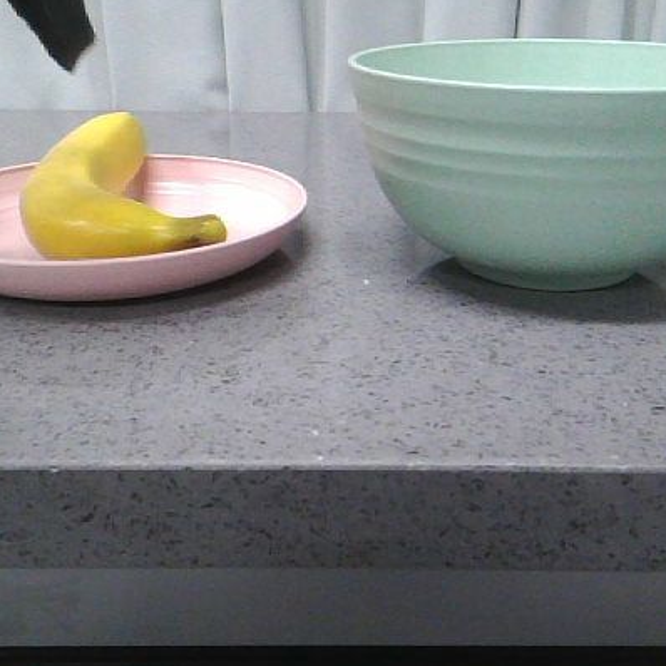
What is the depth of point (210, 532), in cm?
26.0
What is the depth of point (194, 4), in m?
0.799
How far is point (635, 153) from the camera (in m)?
0.300
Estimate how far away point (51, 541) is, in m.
0.261
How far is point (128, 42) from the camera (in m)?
0.808
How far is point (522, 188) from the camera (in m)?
0.314
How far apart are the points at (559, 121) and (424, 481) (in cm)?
14.0
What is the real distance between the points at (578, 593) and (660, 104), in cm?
17.6
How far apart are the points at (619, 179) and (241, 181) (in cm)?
24.9
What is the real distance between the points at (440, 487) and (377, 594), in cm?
6.4
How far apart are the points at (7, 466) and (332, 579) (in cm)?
11.6
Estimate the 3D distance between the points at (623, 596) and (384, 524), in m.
0.100
